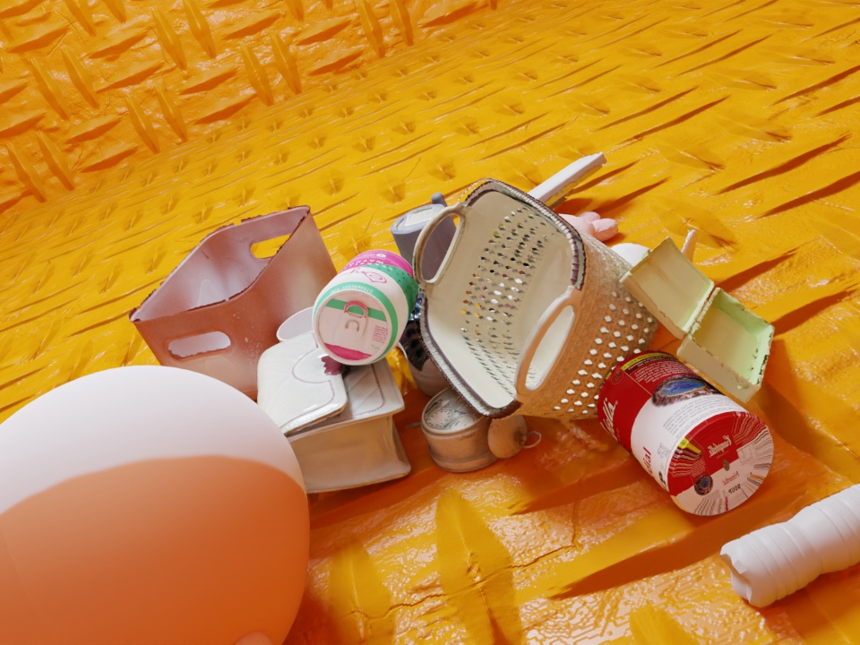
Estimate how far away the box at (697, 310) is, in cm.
70.2
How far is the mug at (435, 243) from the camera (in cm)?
110.4
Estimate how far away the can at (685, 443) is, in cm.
64.7
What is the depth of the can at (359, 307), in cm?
84.0
